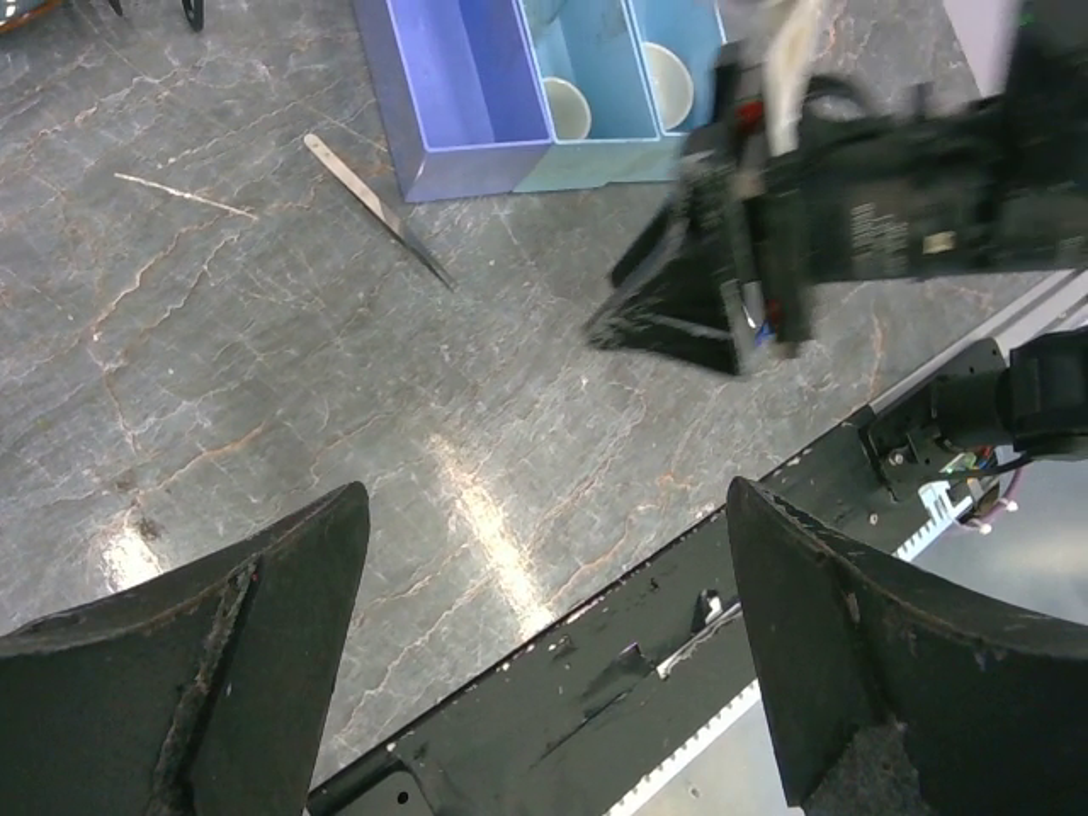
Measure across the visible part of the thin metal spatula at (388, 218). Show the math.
True span ≈ 12.1 cm
Edges: (307, 134), (454, 285)
Span in pixels = √((454 - 307)² + (285 - 134)²) = 211 px
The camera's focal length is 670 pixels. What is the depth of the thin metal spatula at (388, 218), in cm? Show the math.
Depth = focal length × true span / span in pixels = 670 × 12.1 / 211 = 38.4 cm
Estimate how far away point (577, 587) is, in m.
0.420
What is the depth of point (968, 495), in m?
0.583
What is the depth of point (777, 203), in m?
0.212
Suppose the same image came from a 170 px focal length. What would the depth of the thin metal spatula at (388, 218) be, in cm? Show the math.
Depth = focal length × true span / span in pixels = 170 × 12.1 / 211 = 9.7 cm
